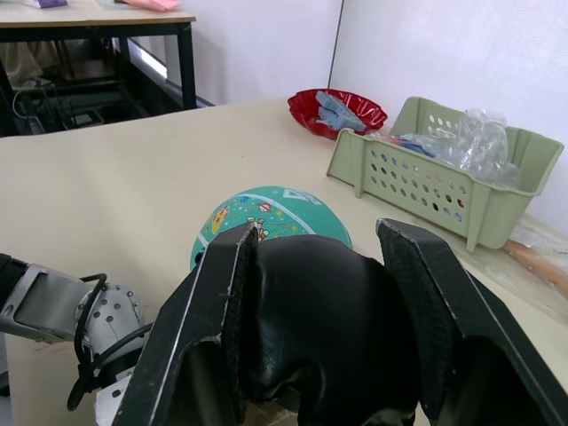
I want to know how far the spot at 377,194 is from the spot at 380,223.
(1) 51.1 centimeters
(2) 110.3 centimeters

1

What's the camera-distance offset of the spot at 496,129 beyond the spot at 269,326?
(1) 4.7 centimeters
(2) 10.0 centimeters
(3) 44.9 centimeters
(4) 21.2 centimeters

3

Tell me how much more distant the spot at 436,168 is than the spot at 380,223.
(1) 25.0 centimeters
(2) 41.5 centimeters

2

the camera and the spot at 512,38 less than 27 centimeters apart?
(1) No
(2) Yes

1

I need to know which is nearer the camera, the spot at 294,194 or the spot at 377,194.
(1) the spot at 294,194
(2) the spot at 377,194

1

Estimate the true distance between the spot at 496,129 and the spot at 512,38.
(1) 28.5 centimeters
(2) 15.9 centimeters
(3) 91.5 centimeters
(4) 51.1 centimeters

1

